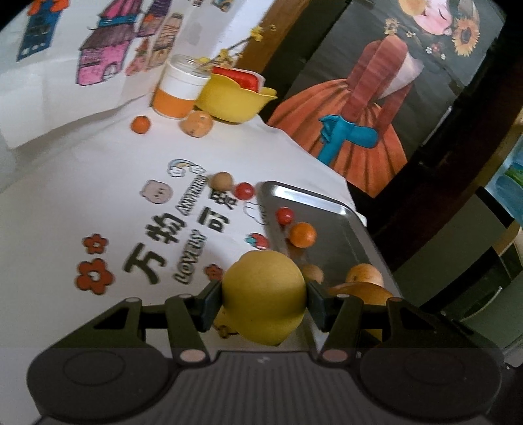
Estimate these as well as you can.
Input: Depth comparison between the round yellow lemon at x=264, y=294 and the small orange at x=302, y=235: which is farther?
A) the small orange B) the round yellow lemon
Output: A
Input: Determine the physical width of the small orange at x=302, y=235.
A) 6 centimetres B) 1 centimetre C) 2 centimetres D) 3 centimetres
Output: D
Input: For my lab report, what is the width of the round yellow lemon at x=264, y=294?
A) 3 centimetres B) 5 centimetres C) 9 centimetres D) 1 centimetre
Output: B
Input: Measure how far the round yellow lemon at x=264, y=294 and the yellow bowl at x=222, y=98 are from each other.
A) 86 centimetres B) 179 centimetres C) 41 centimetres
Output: C
